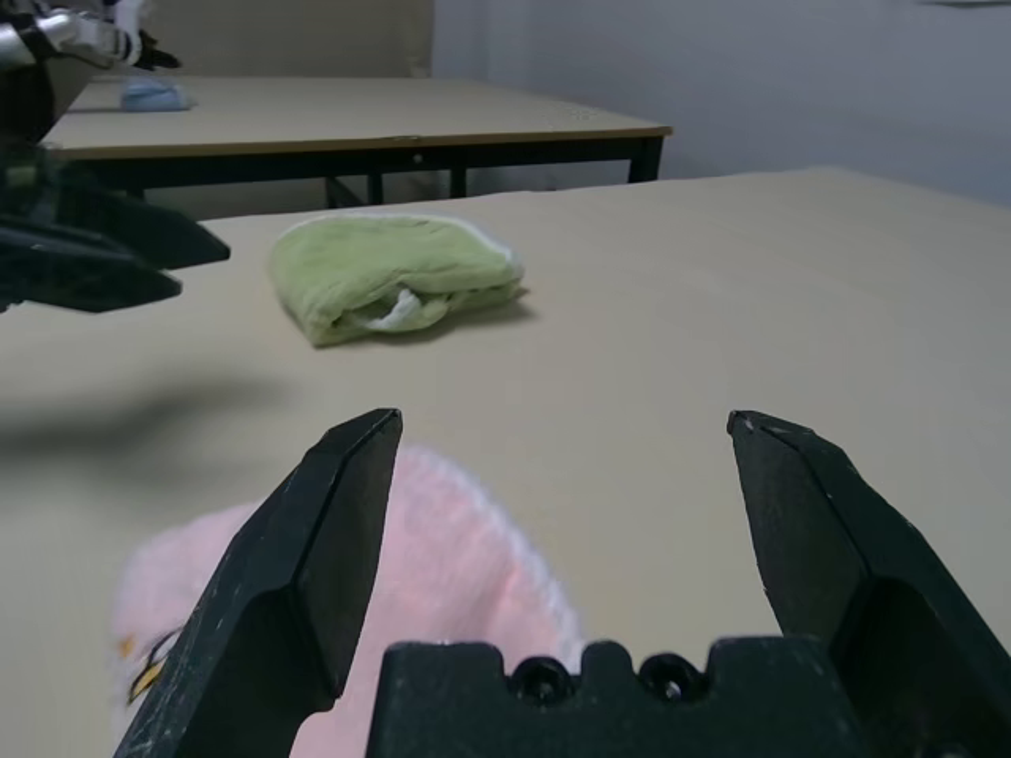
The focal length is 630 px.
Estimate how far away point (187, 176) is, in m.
1.051
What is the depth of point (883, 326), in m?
0.484
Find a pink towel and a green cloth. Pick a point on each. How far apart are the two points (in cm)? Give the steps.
Pink towel: pixel (462, 577), depth ~ 17.5 cm
Green cloth: pixel (356, 275), depth ~ 40.7 cm
Difference in the image plane ~ 14.9 cm
Depth difference = 40.7 - 17.5 = 23.2 cm
Distance = sqrt(difference in the image plane**2 + depth difference**2) = sqrt(14.9**2 + 23.2**2) = 27.6 cm
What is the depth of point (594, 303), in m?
0.492
